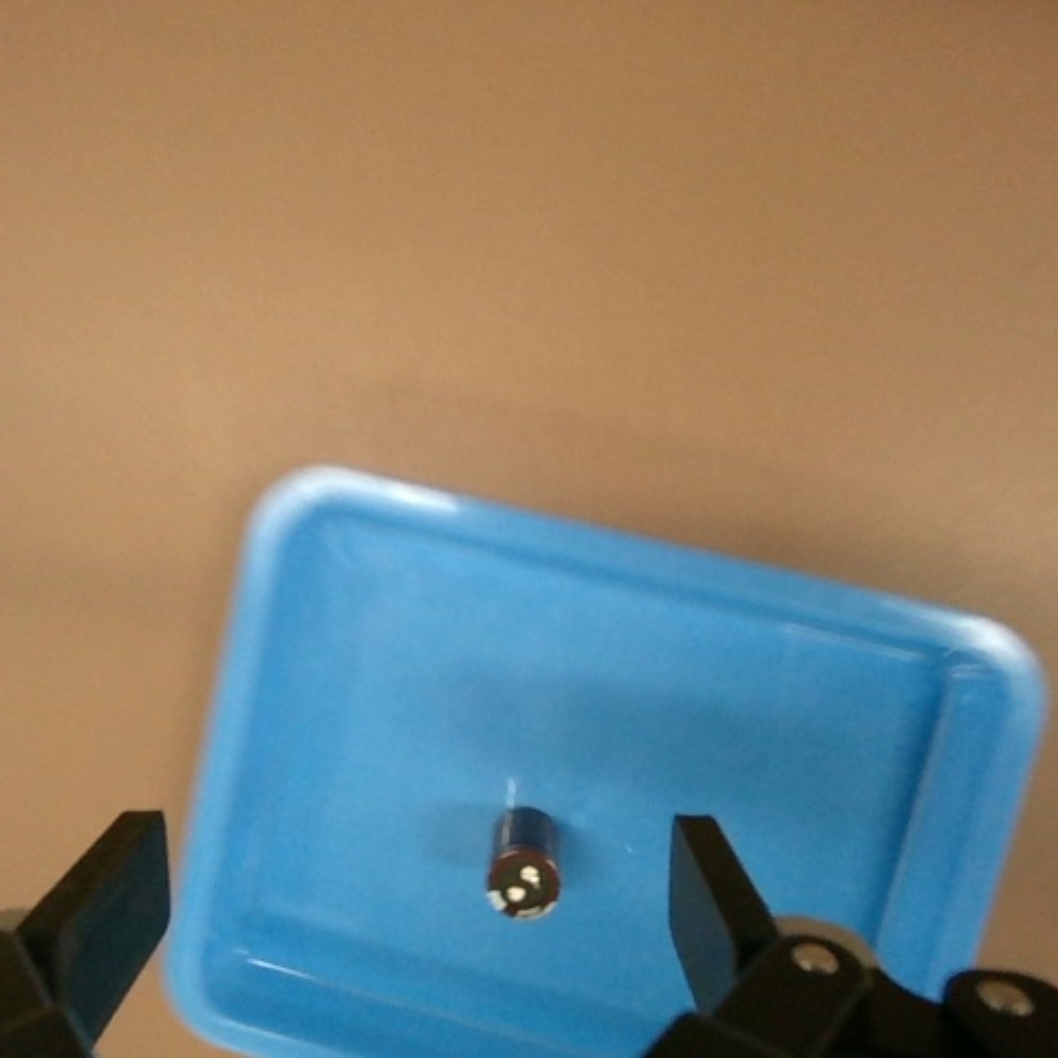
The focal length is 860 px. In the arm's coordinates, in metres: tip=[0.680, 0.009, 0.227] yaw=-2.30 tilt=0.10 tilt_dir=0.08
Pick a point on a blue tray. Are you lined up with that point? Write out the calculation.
Blue tray: pixel (448, 660)
Where the gripper would land: (485, 669)
Offset right in the picture ≈ -0.017 m
Offset up in the picture ≈ 0.005 m
Picture right, in the arm's axes = (cos(yaw), sin(yaw)) = (cos(-2.30), sin(-2.30)) = (-0.666, -0.746)
Picture up, in the arm's axes = (-sin(yaw), cos(yaw)) = (0.746, -0.666)
Move = offset right × picture right + offset up × picture up = -0.017 × (-0.666, -0.746) + 0.005 × (0.746, -0.666) = (0.015, 0.009) m
Goal = tip + move = (0.680, 0.009) + (0.015, 0.009) = (0.695, 0.018) m
Distance to move = √(0.015² + 0.009²) = 0.017 m
Lined up (within 0.02 m)? 0.017 < 0.02, so yes
